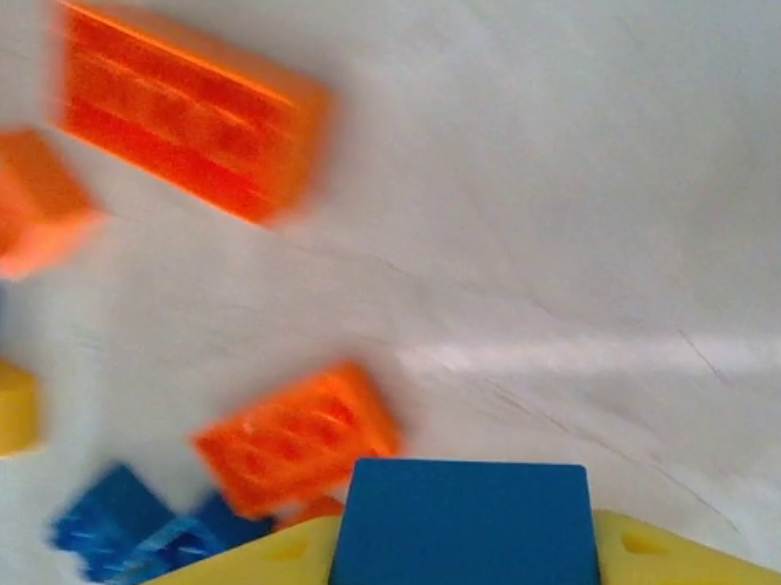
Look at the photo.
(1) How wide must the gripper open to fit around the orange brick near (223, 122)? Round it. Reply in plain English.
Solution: The real-world width of the orange brick near (223, 122) is close to 4 centimetres.
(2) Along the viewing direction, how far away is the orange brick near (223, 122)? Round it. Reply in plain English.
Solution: In camera coordinates, the orange brick near (223, 122) has a depth of 15 centimetres.
